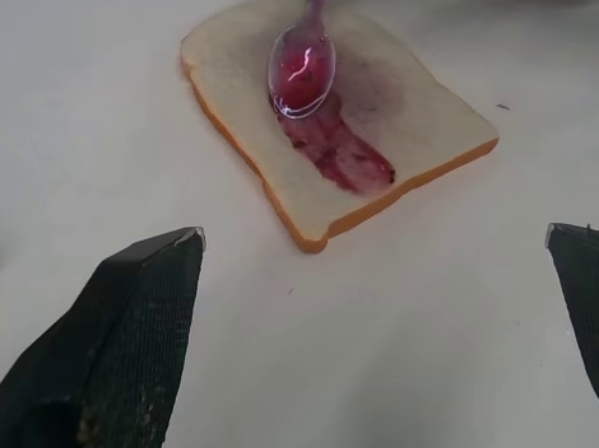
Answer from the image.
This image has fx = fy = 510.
In this picture, how far from the camera is the spot at pixel x=244, y=92? Tell me briefly.
Depth: 22 cm.
What's the distance to the spot at pixel x=277, y=138 from the camera position? Answer in a sentence.
I'd say 21 cm.
What's the camera depth reading for the spoon at x=305, y=66? Tell me briefly.
Estimated at 21 cm.
is the spot at pixel x=233, y=70 nearer to camera compared to the spot at pixel x=500, y=51
Reply YES or NO.
YES
I want to know how far the spot at pixel x=103, y=267 is from the camera. Answer in a sentence.
I'd say 8 cm.
Kindly provide the distance between the spoon at x=305, y=66 and the spot at pixel x=244, y=92. Tell me briefly.
Roughly 3 cm.
